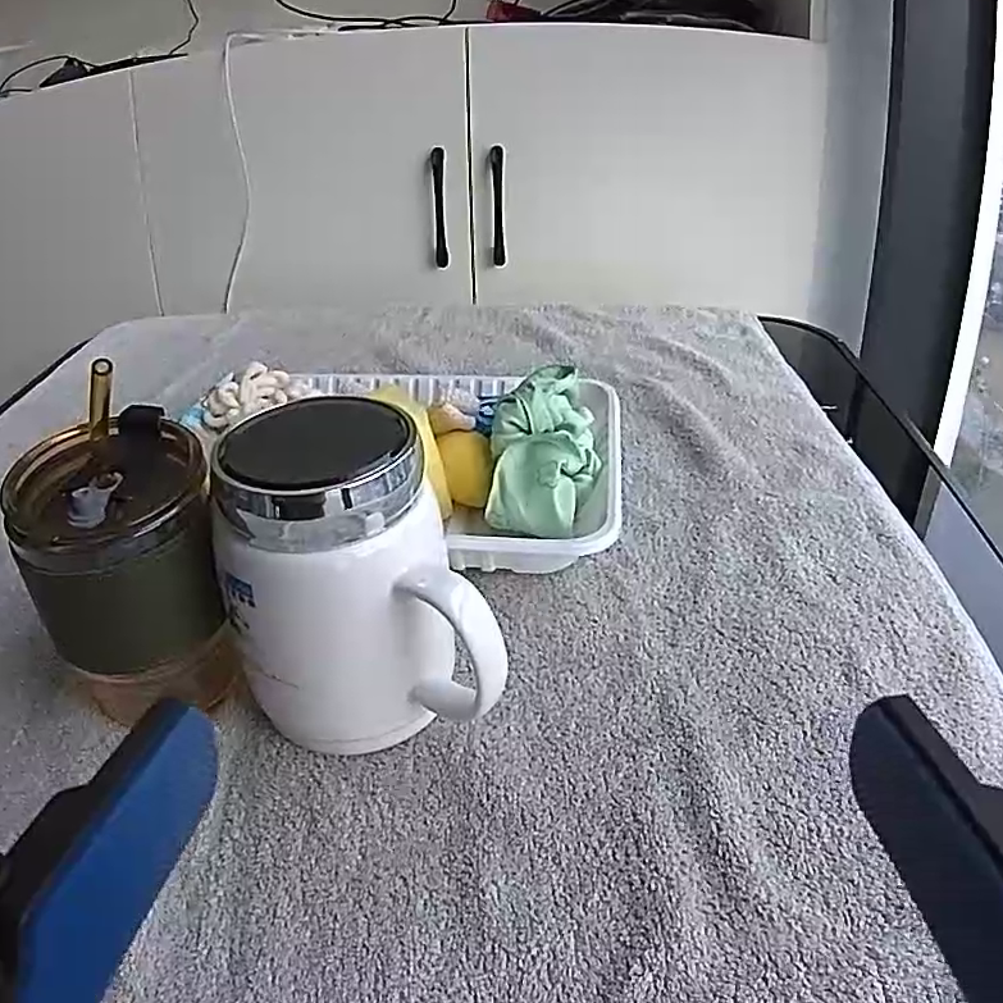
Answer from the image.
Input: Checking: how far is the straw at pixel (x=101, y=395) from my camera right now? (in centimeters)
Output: 24.9 centimeters.
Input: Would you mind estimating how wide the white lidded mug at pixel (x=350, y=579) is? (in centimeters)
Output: 8.5 centimeters.
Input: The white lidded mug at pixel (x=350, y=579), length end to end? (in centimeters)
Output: 14.0 centimeters.
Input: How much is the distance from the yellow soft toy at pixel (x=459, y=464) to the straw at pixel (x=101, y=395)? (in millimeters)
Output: 214 millimeters.
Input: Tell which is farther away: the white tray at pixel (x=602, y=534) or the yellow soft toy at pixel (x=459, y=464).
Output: The yellow soft toy.
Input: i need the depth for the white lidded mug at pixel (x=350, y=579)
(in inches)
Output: 10.1 inches.
